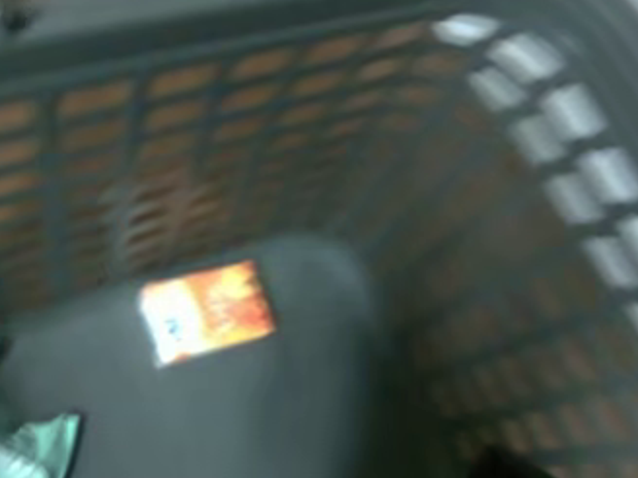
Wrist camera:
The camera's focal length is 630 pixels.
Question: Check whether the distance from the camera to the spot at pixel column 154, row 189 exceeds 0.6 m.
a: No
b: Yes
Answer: a

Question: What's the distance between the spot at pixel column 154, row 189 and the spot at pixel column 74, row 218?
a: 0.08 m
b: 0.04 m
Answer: b

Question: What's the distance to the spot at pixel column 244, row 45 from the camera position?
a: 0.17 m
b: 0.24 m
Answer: b

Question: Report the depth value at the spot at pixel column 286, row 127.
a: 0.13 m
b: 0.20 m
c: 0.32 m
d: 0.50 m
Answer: c

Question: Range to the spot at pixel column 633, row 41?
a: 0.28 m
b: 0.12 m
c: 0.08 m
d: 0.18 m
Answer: a

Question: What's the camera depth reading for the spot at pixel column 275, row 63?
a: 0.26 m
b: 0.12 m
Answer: a

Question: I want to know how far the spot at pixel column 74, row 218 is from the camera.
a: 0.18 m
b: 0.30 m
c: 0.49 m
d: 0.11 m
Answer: b

